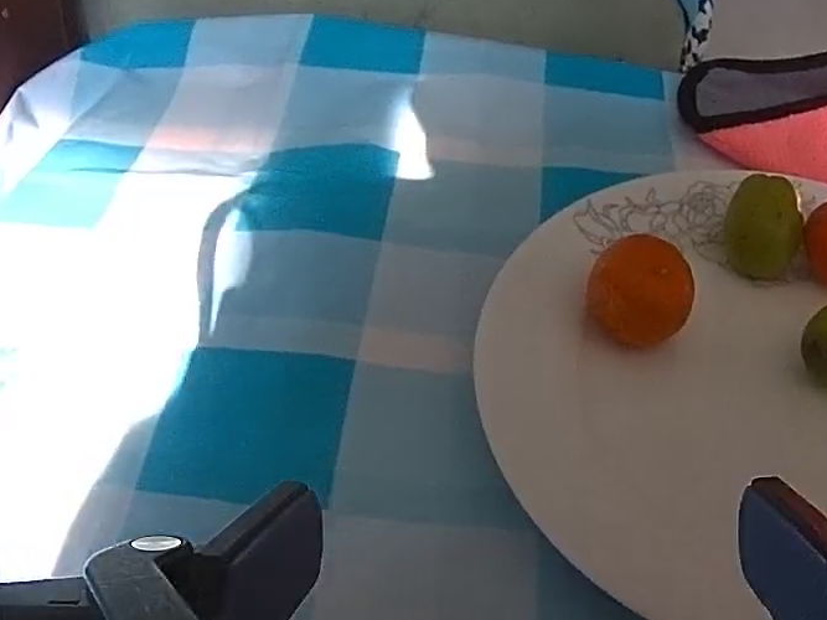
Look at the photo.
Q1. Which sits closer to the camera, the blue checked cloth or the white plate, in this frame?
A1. the white plate

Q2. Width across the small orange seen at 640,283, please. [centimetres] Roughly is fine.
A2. 3 centimetres

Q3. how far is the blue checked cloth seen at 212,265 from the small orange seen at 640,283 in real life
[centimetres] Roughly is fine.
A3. 15 centimetres

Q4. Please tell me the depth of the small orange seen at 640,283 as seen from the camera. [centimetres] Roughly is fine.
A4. 27 centimetres

